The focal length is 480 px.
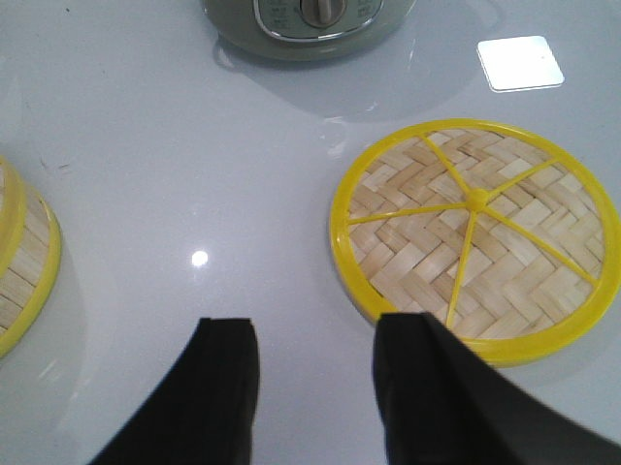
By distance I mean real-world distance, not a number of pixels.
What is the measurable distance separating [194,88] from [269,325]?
0.926ft

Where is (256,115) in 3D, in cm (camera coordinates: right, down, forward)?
(-5.1, -10.7, 48.6)

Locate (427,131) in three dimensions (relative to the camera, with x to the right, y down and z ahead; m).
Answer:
(0.108, -0.081, 0.430)

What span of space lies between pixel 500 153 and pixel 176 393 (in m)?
0.378

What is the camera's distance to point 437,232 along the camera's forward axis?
35.7 cm

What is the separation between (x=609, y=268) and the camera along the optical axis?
0.347 meters

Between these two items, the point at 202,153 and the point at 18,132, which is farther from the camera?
the point at 18,132

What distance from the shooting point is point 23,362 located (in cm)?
36.3

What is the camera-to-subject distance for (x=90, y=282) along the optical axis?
0.396m

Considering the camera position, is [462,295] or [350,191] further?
[350,191]

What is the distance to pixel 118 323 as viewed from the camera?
375 mm

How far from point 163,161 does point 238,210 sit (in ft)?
0.324

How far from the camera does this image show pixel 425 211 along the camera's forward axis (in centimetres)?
36.7

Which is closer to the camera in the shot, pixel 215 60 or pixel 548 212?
pixel 548 212

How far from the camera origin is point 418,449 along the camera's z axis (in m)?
0.076

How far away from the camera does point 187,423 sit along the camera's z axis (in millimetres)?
72

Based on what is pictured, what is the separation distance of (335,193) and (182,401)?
0.357 metres

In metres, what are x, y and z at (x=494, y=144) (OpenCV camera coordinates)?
(0.159, -0.065, 0.409)

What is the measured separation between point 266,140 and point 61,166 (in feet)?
0.656

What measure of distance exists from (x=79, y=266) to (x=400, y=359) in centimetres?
37.6

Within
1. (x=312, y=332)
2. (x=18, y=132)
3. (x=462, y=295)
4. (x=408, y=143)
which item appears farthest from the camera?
(x=18, y=132)

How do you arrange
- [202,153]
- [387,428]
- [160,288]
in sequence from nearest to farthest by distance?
1. [387,428]
2. [160,288]
3. [202,153]

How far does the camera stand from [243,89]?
50.7cm
